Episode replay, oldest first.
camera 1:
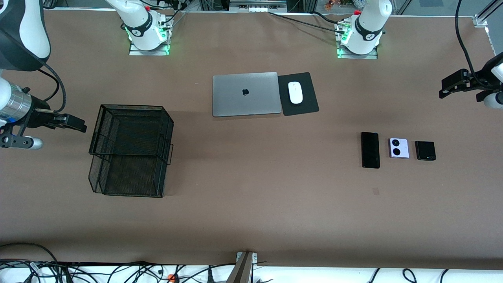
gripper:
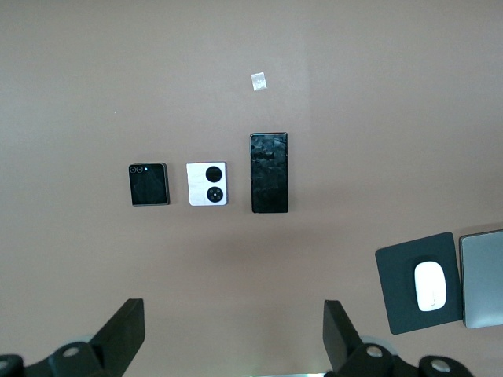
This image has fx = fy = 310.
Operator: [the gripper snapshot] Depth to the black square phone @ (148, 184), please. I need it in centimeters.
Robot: Around 59.6cm.
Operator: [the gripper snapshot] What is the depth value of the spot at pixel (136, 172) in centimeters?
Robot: Estimated at 59.2cm.
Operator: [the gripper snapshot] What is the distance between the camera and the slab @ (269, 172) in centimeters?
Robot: The slab @ (269, 172) sits about 58.8cm away.
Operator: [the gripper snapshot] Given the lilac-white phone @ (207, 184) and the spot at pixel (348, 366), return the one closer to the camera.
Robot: Going with the spot at pixel (348, 366).
